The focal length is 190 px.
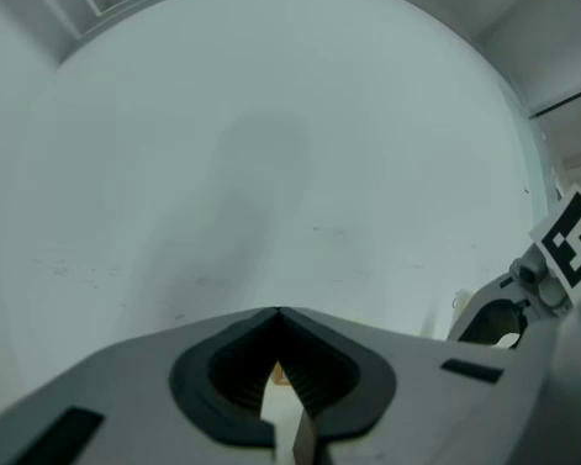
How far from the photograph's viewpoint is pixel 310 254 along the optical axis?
36.2cm

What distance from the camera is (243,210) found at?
340 millimetres

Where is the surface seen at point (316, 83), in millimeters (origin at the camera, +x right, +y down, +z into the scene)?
(69, -360, 372)

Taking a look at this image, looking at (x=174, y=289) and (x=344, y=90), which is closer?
(x=174, y=289)

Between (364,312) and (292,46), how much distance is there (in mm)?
686

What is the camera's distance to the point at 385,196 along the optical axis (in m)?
0.40

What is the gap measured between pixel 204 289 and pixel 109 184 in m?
0.30

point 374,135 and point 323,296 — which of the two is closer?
point 323,296

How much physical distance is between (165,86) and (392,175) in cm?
57.7

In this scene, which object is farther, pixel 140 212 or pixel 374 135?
pixel 374 135

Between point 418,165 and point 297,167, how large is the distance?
328 mm

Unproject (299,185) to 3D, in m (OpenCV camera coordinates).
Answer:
(0.018, -0.093, 0.361)

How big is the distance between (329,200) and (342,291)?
189 millimetres

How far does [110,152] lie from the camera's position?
11.01 inches

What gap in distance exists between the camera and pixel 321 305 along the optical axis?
1.196ft

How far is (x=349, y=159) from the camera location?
0.38 metres

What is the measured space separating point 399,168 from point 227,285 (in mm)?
465

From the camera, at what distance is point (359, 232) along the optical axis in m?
0.38

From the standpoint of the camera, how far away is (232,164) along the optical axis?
336 millimetres

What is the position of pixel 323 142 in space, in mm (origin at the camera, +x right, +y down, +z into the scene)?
(74, -193, 372)

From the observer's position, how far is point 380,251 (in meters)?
0.39
